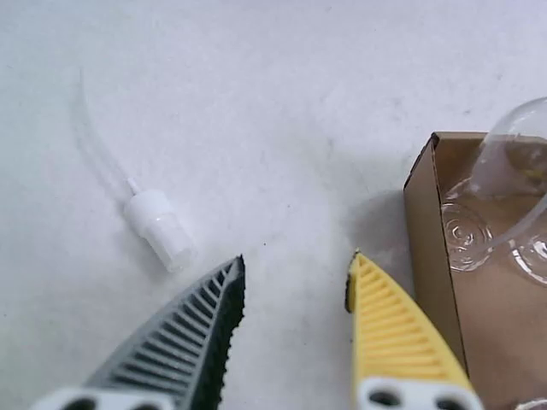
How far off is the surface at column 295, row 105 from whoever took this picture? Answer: roughly 23.7 centimetres
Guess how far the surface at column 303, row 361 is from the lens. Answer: roughly 18.1 centimetres
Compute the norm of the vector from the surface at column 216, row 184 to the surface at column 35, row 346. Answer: roughly 11.5 centimetres
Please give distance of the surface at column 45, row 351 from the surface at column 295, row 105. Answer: roughly 18.4 centimetres
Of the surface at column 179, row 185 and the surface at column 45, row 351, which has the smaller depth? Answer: the surface at column 45, row 351
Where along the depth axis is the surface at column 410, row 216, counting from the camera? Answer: roughly 20.0 centimetres
